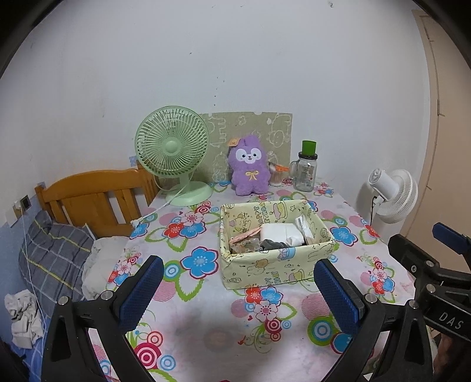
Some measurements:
The purple plush bunny — how wide is it in reality? Answer in a sentence.
Answer: To fit around the purple plush bunny, the fingers should spread 126 millimetres.
From the camera, how far is the purple plush bunny? Answer in a sentence.
Answer: Looking through the camera, the purple plush bunny is about 607 millimetres away.
From the camera, how far is the mint green desk fan? Answer in a sentence.
Answer: The z-distance from the camera to the mint green desk fan is 433 millimetres.
